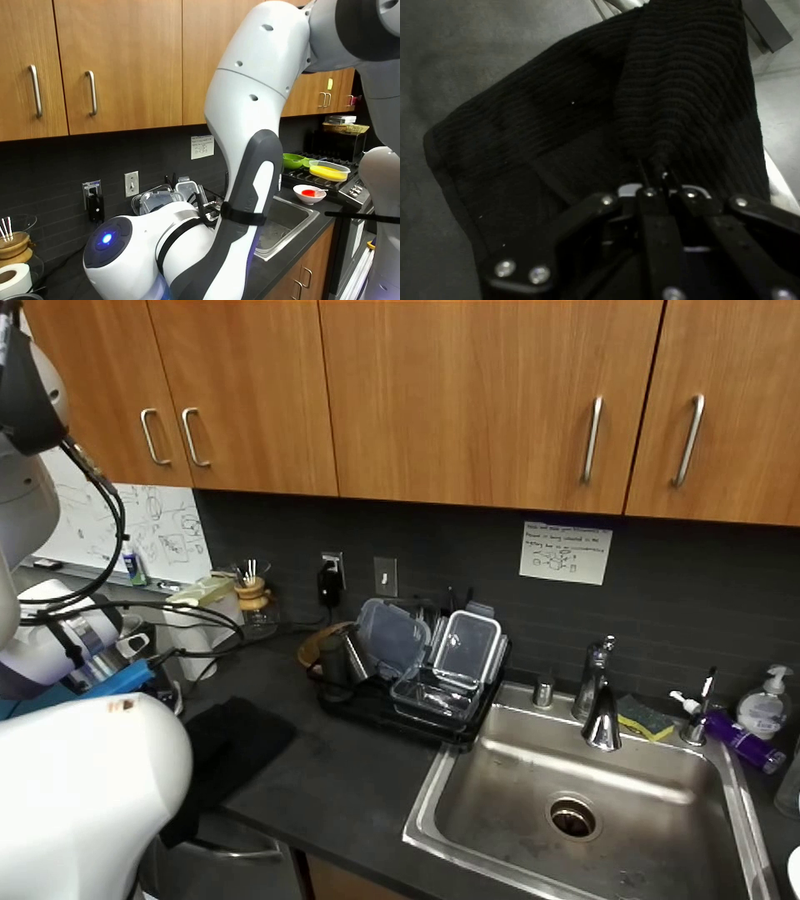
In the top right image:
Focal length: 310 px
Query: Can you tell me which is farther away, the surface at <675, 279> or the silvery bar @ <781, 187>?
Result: The silvery bar @ <781, 187>.
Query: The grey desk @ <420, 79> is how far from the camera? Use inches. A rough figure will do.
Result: 13 inches.
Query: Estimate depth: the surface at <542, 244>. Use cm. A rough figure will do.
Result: 9 centimeters.
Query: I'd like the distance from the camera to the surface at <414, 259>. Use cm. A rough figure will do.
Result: 36 centimeters.
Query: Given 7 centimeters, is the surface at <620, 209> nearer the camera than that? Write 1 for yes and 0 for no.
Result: 0
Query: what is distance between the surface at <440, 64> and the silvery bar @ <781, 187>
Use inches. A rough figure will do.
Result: 15 inches.
